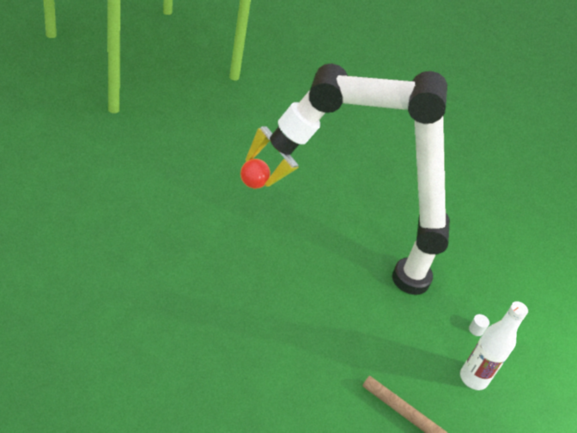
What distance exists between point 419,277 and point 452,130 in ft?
2.155

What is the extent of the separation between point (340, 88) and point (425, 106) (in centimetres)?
17.2

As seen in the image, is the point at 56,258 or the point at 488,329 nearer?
the point at 488,329

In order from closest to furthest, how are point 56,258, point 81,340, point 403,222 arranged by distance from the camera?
point 81,340 < point 56,258 < point 403,222

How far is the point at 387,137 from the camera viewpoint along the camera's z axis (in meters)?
1.962

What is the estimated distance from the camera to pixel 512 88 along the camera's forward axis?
89.29 inches

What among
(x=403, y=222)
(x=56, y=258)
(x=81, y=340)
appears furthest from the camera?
(x=403, y=222)

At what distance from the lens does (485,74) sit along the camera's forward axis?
230.0 centimetres

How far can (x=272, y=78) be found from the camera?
2.065 metres

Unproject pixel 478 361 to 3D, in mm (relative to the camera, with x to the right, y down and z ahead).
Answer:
(371, 282, 1363)

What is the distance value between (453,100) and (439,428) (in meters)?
1.153

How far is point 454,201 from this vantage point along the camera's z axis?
1.816 m

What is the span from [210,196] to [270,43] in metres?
0.734

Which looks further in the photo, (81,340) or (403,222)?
(403,222)

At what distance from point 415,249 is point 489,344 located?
273 mm

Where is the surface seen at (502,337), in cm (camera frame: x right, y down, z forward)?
(40.0, 22.5, 130.6)

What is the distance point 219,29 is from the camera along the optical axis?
220.4 centimetres

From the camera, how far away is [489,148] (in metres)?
2.010

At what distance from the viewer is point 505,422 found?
53.95 inches

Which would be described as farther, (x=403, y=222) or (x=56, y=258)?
(x=403, y=222)

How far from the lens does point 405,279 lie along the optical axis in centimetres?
154.3

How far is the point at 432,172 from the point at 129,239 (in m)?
0.665

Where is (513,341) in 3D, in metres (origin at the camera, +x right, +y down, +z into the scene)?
(0.424, 0.235, 1.317)
